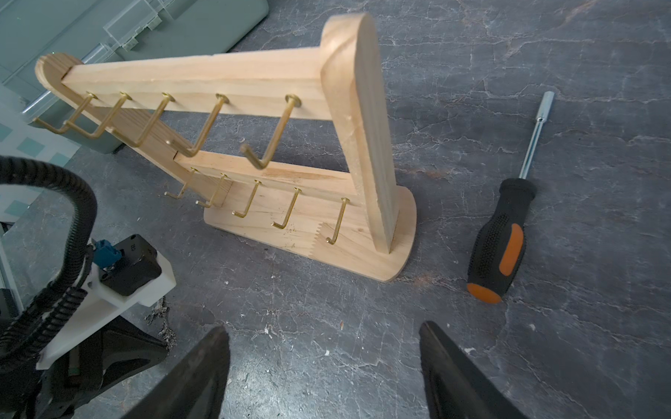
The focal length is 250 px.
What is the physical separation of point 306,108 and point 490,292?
17.9cm

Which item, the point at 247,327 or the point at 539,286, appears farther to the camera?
the point at 247,327

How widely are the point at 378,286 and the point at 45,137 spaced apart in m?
0.731

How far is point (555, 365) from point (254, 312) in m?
0.248

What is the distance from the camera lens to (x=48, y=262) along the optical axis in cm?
37.7

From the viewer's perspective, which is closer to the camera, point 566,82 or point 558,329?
point 558,329

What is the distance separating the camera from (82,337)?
17.3 cm

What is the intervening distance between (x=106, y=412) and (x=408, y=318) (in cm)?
33.0

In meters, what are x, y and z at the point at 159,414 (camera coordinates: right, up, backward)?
(-0.044, -0.048, -0.061)

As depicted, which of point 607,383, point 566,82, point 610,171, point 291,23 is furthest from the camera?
point 291,23

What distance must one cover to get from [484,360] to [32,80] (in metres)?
0.625

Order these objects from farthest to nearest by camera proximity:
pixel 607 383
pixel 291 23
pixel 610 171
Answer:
pixel 291 23
pixel 610 171
pixel 607 383

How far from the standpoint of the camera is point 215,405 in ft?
0.278

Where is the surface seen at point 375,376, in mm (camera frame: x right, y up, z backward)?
(32, -127, -209)

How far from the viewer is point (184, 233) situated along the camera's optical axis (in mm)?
322

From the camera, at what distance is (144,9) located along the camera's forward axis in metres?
0.337

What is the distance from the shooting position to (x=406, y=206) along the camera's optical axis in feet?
0.803

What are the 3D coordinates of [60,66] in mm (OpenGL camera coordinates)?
(-186, 89, -155)

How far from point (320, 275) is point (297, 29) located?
39.5 centimetres

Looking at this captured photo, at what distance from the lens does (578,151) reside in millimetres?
234

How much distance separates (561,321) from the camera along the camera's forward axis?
193 millimetres

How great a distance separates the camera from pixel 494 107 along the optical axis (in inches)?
10.74

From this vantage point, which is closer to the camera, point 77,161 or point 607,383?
point 607,383
